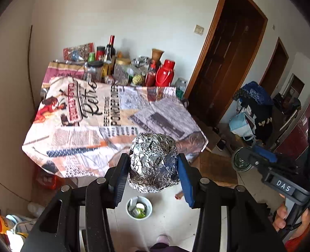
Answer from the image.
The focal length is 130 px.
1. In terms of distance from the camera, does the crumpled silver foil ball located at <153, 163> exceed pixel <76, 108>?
No
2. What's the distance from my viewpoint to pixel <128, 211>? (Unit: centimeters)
Maybe 70 cm.
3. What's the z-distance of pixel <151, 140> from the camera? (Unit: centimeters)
That's 11 cm.
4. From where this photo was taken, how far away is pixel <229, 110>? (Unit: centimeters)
167 cm.
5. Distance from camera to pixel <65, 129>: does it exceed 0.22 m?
Yes
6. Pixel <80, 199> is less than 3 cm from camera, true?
No
